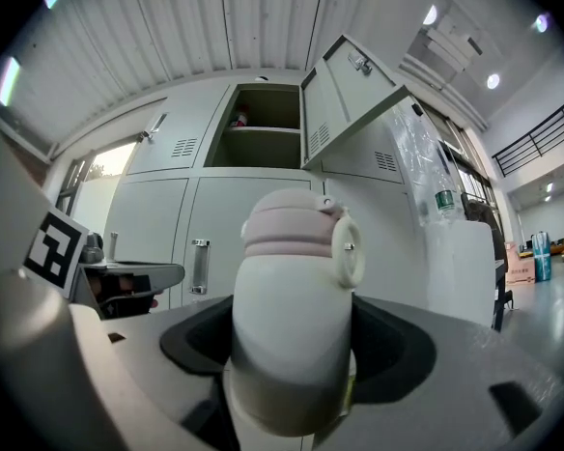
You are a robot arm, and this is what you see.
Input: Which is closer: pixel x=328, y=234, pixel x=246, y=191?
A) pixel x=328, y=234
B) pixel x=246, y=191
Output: A
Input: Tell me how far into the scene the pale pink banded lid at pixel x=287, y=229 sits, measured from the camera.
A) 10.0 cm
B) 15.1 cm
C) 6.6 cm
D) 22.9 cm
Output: C
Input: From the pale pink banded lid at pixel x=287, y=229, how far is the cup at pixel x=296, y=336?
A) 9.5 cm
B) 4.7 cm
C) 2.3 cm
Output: B
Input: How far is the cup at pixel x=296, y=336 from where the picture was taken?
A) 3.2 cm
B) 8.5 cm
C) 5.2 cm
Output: C
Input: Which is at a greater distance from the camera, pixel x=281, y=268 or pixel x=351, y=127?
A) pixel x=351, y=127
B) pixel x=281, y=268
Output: A
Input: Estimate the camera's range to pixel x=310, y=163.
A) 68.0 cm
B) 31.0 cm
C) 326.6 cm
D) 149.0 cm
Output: B
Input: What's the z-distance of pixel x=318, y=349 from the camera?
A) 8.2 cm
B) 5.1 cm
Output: B
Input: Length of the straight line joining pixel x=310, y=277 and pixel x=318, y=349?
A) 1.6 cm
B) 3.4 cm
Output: B
